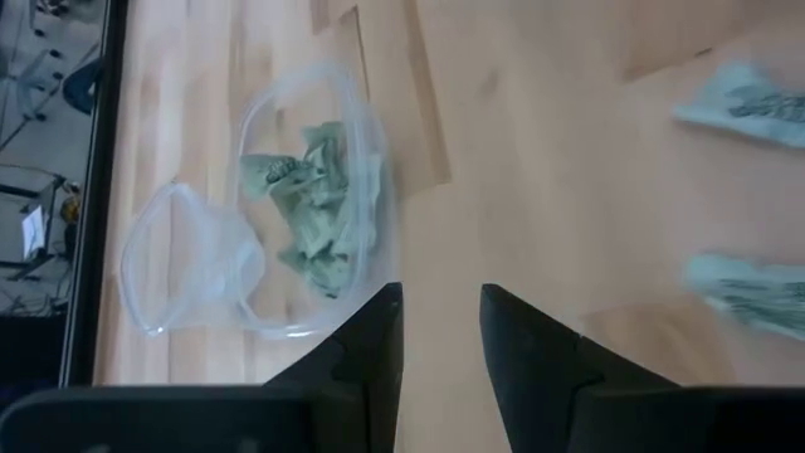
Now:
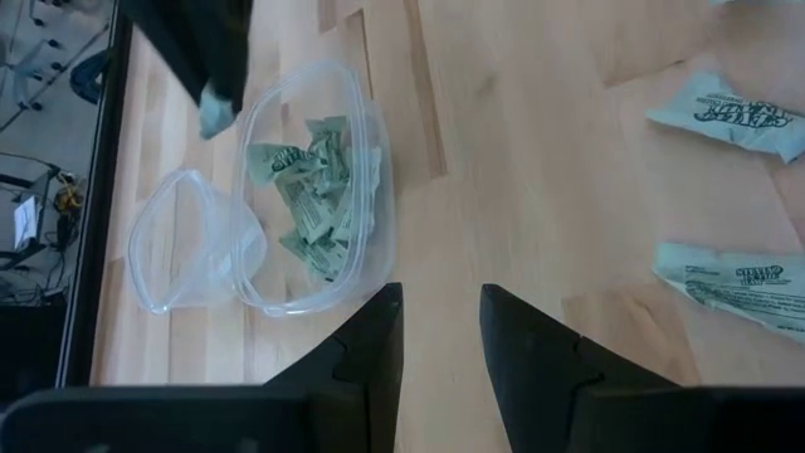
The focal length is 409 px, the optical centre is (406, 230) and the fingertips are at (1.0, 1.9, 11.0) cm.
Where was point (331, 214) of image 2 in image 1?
[330, 226]
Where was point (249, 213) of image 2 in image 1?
[245, 227]
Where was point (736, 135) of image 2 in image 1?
[777, 131]
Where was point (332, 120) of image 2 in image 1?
[328, 126]
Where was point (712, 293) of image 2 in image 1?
[755, 311]
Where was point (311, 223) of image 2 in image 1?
[309, 236]
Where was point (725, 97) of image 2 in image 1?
[760, 90]
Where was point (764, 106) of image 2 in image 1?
out of view
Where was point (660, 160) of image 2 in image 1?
[690, 161]
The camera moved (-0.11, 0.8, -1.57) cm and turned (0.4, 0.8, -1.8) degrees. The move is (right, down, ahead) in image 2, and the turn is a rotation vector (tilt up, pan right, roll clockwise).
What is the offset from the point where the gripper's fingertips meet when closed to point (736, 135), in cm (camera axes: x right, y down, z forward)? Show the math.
In image 1: (777, 131)
Lens distortion: small
Corrected for the turn = (777, 131) rotated by (-0.4, -0.8, 1.8) degrees = (769, 147)
Disparity in x = 769 - 736 = 33 px
Pixels from centre = 769 - 406 = 363 px
Depth = (focal length * move right - pixels from centre * move ahead) / disparity = (409 * (-0.11) - 363 * (-1.57)) / 33 = (-44.99 - (-569.91)) / 33 = 524.92 / 33 = 15.9 cm
Right of the camera ~ 13.0 cm
Down from the camera ~ -3.8 cm
From the fingertips = (right, down, depth) - fingertips = (13.0, -3.8, 15.9) - (1.0, 1.9, 11.0) = (12.0, -5.7, 4.9) cm
If I closed now, would that point be between the fingertips? no
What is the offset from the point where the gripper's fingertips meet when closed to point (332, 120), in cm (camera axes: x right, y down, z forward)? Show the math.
In image 1: (328, 126)
Lens distortion: small
Corrected for the turn = (328, 126) rotated by (-0.4, -0.8, 1.8) degrees = (325, 126)
Disparity in x = 325 - 332 = -7 px, too small to triangulate
Depth ~ 27.3 cm
Right of the camera = (x - centre x) * depth / focal length = (332 - 406) * 27.3 / 409 = -4.9 cm
Down from the camera = (y - centre y) * depth / focal length = (120 - 230) * 27.3 / 409 = -7.3 cm
From the fingertips = (right, down, depth) - fingertips = (-4.9, -7.3, 27.3) - (1.0, 1.9, 11.0) = (-5.9, -9.2, 16.3) cm
If I closed now, would that point be between the fingertips? no
